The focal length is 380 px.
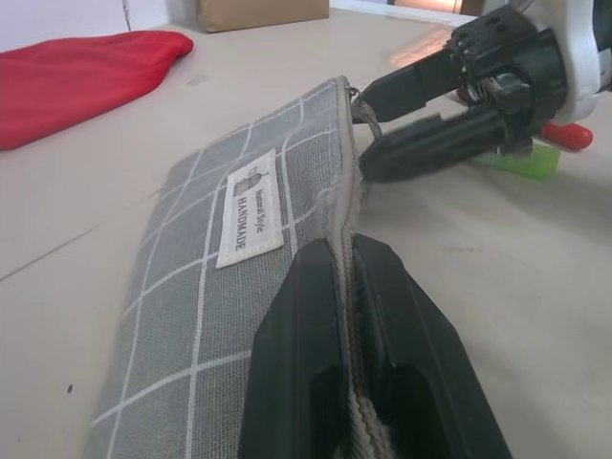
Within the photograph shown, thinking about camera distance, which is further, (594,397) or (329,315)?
(594,397)

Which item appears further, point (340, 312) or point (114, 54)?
point (114, 54)

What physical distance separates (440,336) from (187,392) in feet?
0.25

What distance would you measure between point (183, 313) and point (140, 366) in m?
0.02

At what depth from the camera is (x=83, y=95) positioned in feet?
1.20

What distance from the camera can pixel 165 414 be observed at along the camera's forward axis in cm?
10.5

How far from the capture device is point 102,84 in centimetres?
38.5

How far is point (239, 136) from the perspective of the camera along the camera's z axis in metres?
0.22

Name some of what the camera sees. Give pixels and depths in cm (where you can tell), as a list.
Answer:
- white label (248, 206): 14.9 cm
- pale green highlighter (520, 162)
- pouch (209, 287): 13.1 cm

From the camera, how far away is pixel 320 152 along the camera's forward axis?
14.0cm

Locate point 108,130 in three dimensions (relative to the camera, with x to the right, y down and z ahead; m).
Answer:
(-0.180, -0.088, 0.340)

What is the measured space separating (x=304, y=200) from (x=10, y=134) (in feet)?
1.05

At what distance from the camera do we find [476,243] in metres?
0.20

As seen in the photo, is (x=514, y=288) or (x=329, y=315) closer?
(x=329, y=315)

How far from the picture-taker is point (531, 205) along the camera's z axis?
22.7cm

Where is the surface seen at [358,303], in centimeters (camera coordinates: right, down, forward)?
(1.0, 1.5, 7.2)

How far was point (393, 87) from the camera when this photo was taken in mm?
221

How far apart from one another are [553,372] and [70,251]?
24.9 cm
